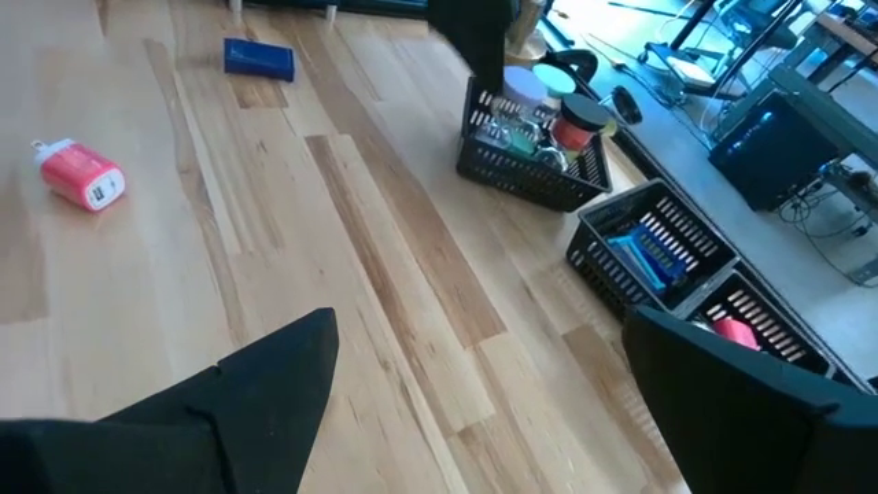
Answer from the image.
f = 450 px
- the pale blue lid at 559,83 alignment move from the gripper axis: 92 millimeters right; 52 millimeters up
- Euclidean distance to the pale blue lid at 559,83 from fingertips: 360 millimeters
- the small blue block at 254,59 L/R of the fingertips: left
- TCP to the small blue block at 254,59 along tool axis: 351 millimeters
